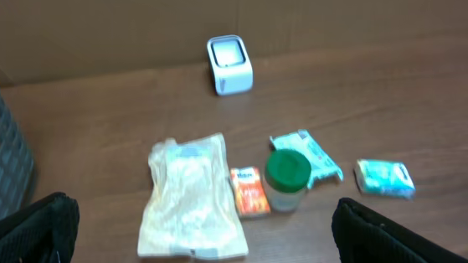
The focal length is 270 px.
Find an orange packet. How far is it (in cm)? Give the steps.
Location: (250, 198)
Edge pixels: (244, 168), (255, 215)
Apparent size = √((255 − 244)² + (215 − 168)²) = 48 px
Actual size ≈ 7.8 cm
Depth = focal length × actual size ÷ apparent size = 270 × 7.8 ÷ 48 = 43.9 cm
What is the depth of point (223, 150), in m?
0.52
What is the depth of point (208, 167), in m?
0.47
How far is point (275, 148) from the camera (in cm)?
50.7
